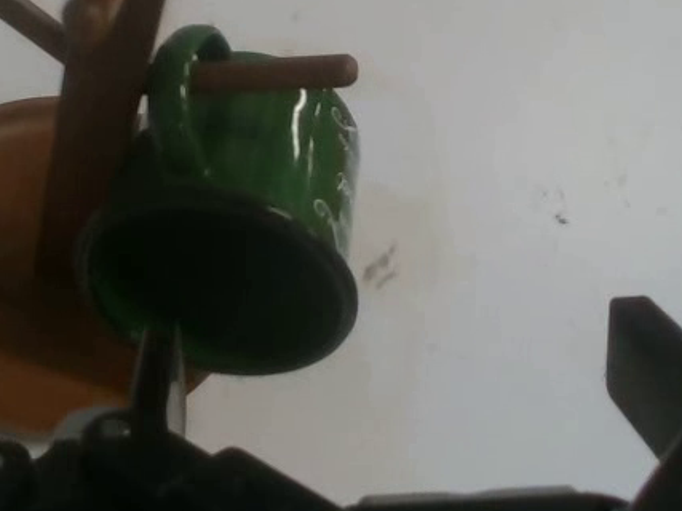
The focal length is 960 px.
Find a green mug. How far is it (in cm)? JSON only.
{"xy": [218, 237], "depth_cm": 33.9}
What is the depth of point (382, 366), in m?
0.412
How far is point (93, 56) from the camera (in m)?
0.265
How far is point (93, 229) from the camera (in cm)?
29.1
